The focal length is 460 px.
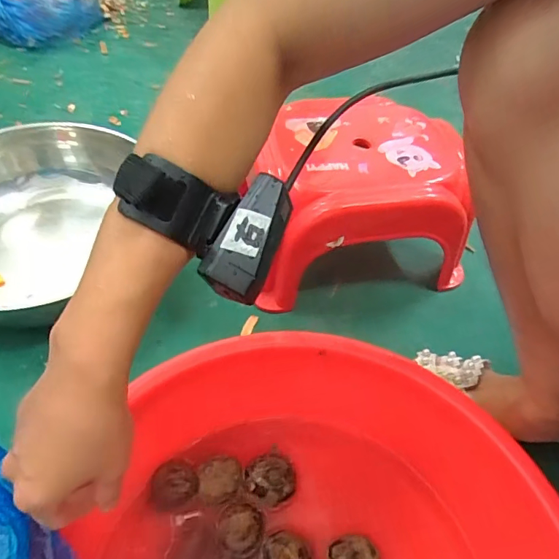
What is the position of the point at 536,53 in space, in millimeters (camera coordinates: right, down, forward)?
(105, -92, 189)

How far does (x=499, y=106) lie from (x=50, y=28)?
3.178 ft

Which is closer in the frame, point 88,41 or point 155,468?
point 155,468

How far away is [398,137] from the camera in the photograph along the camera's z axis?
54.5cm

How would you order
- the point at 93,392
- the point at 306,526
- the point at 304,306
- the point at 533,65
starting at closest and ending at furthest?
the point at 533,65 < the point at 93,392 < the point at 306,526 < the point at 304,306

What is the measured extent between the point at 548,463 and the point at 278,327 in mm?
318

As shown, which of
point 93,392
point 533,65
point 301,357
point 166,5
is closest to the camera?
point 533,65

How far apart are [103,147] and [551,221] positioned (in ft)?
1.81

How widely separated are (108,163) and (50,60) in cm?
44.3

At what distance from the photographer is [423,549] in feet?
1.39

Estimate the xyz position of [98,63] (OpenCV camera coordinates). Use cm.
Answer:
(-35.0, -42.0, 89.8)

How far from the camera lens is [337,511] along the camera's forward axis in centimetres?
44.6

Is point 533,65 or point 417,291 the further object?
point 417,291

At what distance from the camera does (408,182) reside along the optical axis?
1.638 feet

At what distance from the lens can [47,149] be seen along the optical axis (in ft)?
1.88

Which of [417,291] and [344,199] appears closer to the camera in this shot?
[344,199]

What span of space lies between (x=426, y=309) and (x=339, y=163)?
21.6 centimetres

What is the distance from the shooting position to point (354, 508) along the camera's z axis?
446mm

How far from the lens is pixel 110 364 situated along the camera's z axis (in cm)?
23.3

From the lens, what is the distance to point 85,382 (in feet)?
0.76

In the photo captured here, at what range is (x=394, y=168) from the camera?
0.51 m

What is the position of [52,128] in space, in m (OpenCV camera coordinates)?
(-0.300, -0.199, 0.610)

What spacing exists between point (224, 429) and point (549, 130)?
1.172 feet
